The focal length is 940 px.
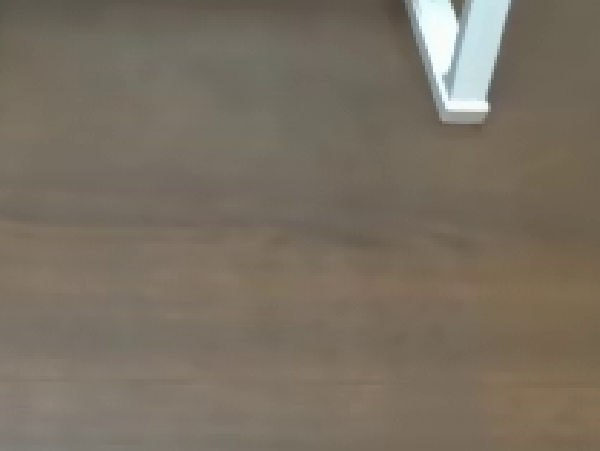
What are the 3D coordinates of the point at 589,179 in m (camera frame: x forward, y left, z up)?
(0.513, -0.158, 0.025)

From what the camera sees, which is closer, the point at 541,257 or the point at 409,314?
the point at 409,314

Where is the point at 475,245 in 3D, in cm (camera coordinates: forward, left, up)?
(47.1, -8.7, -0.9)

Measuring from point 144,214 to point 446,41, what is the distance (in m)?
0.212

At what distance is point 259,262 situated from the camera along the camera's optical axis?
0.445 meters

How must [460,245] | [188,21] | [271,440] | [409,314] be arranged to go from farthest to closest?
1. [188,21]
2. [460,245]
3. [409,314]
4. [271,440]

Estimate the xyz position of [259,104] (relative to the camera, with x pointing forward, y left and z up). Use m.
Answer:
(0.512, 0.022, 0.066)

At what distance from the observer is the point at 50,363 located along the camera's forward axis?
0.396 m

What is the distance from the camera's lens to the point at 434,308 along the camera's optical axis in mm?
444

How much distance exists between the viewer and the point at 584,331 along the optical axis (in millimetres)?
448

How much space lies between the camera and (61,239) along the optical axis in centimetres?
43.6

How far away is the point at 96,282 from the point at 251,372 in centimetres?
8.1

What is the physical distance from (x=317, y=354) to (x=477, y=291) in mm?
89

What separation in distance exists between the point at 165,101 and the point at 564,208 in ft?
0.717

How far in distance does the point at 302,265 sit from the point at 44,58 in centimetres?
18.9

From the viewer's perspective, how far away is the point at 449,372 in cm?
42.4

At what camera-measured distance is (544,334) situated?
0.444 m

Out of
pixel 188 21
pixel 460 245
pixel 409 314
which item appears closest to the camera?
pixel 409 314

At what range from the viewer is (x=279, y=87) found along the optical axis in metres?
0.522

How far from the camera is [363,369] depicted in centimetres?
41.8

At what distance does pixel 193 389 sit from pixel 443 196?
17.1cm
